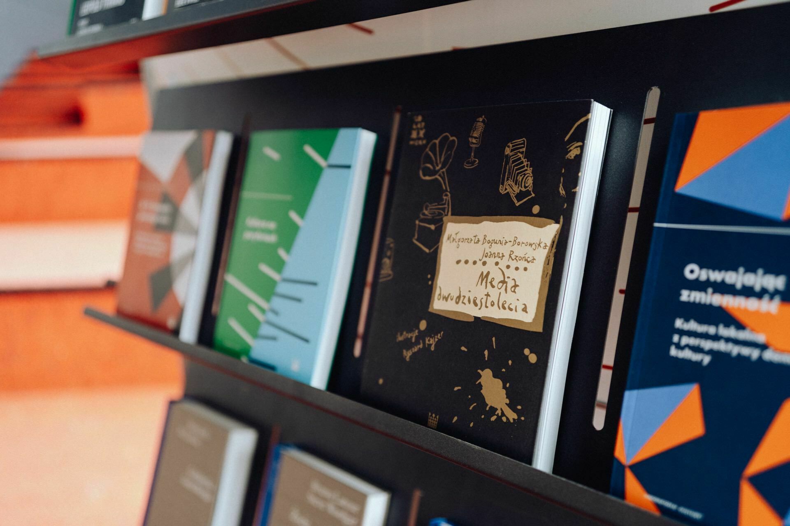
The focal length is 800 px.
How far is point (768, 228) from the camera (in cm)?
45.6
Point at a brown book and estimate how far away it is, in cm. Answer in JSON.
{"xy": [173, 228], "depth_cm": 81.8}
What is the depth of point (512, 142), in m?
0.564
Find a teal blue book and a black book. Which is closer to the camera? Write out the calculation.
Teal blue book: at (294, 248), depth ≈ 69.7 cm
Black book: at (485, 271), depth ≈ 56.1 cm
Compare the depths: 56.1 < 69.7
Answer: black book
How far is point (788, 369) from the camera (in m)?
0.446
